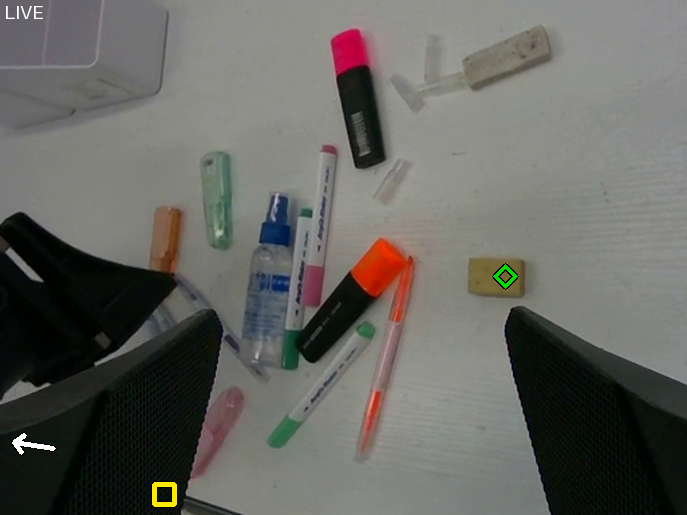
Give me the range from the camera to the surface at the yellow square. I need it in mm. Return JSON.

{"estimate_mm": 110}

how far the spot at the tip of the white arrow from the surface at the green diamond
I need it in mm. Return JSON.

{"estimate_mm": 280}

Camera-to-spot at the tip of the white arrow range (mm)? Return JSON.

{"estimate_mm": 65}

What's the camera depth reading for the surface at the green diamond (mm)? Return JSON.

{"estimate_mm": 310}

